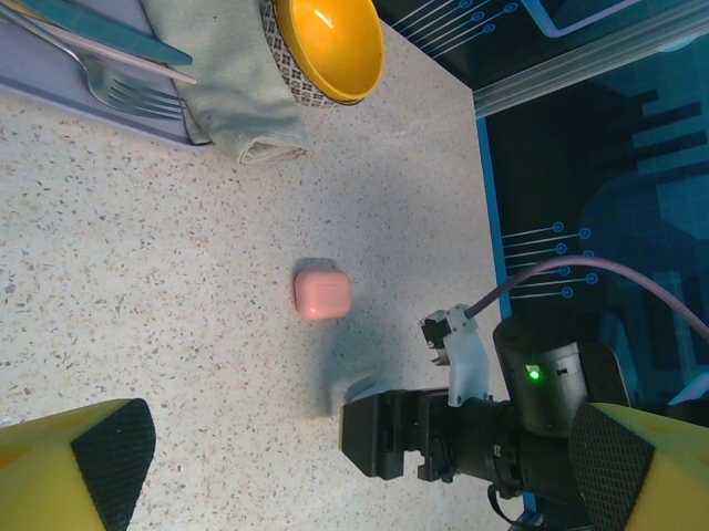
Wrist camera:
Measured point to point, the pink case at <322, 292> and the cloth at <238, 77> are 182 mm apart.
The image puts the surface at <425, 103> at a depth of 614 mm.
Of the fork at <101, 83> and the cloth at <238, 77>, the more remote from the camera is the cloth.
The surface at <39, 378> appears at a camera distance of 228 mm.
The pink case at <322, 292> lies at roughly 370 mm from the camera.
